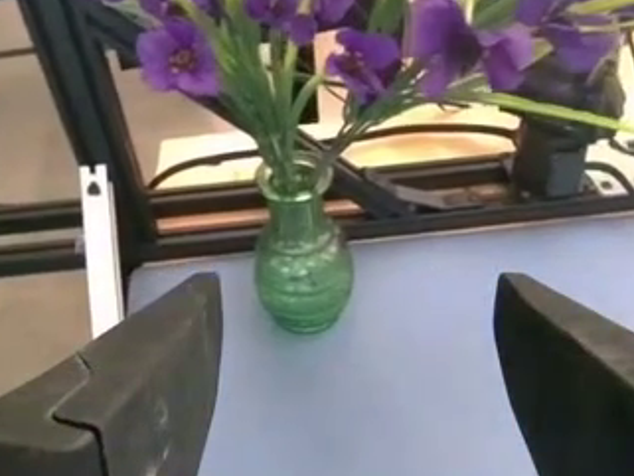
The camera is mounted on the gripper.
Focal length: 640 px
The gripper's remaining advance to be level with the small green vase at pixel <305, 255> is 11.5 inches.
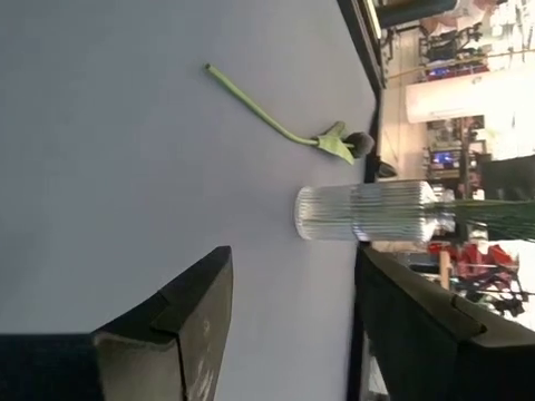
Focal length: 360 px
The gripper's remaining advance to be level with the vase at pixel <368, 212> is 7.7 inches.
